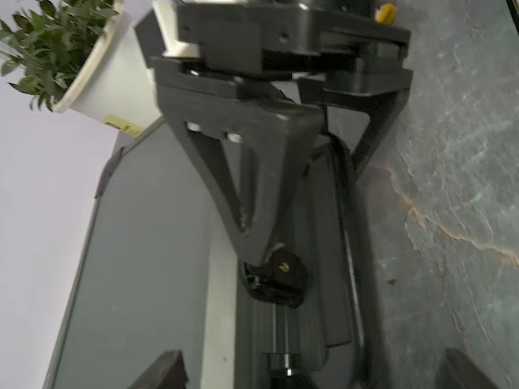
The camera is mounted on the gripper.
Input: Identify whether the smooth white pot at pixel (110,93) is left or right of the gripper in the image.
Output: Left
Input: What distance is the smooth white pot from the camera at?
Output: 0.418 m
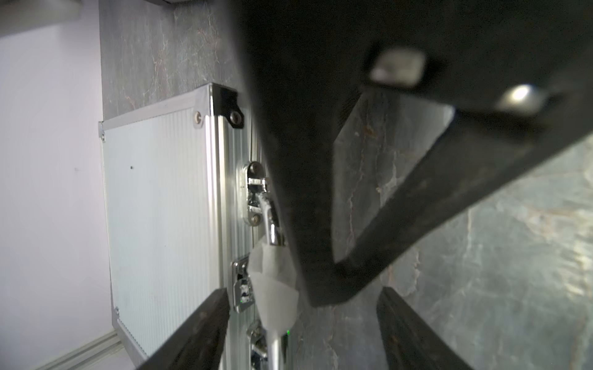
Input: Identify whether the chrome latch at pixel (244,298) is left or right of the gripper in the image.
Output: Left
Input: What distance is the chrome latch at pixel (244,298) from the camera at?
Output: 0.120 m
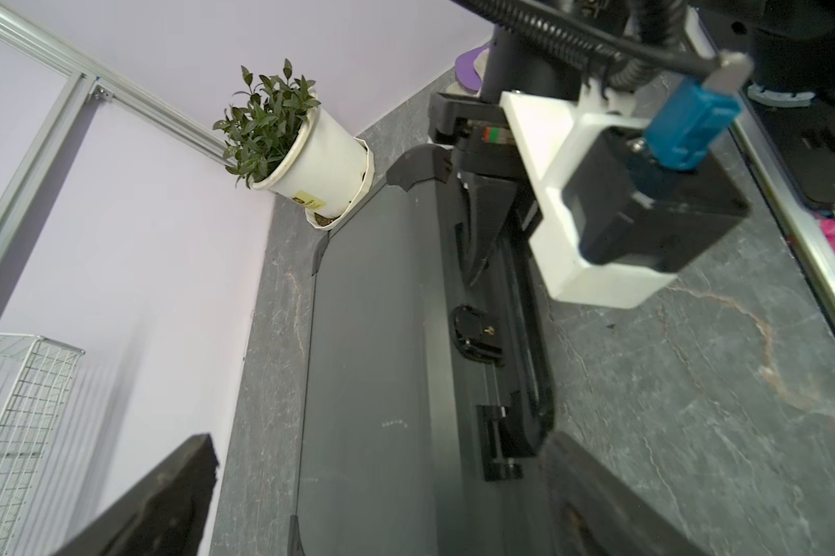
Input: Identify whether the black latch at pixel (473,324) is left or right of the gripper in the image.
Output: Right
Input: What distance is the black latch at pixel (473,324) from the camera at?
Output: 0.192 m
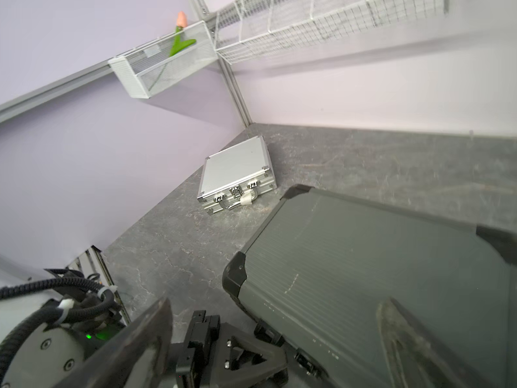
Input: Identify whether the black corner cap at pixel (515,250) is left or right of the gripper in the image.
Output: Right
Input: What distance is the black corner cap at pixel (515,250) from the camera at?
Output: 0.218 m
